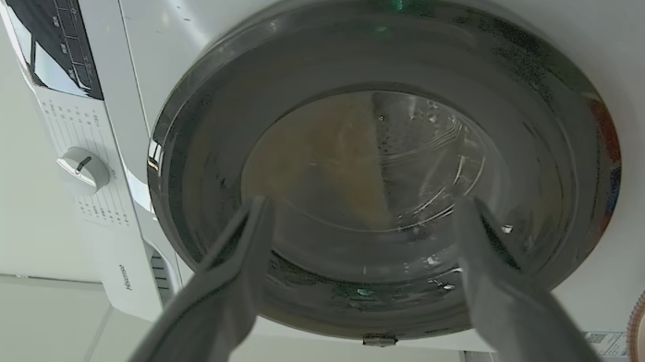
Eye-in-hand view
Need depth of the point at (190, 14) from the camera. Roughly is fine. approx. 400 mm
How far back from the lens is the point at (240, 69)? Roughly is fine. approx. 377 mm
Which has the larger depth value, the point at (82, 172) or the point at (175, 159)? the point at (82, 172)
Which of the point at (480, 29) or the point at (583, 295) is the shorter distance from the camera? the point at (480, 29)
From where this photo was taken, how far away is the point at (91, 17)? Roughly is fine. approx. 418 mm
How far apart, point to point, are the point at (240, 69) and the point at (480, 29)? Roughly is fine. approx. 191 mm
